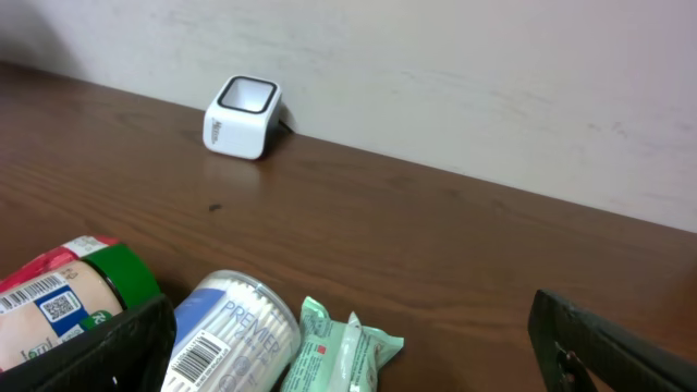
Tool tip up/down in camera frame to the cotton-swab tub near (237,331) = down
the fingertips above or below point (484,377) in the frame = above
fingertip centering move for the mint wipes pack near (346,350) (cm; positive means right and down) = (0.0, 12.5)
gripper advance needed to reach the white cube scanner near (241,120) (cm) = 41.3
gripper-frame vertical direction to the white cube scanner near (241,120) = down
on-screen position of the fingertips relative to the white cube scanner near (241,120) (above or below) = below
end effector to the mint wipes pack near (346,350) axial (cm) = 10.2
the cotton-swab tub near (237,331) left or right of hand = left
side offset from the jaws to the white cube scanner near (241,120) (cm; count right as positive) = -14.7
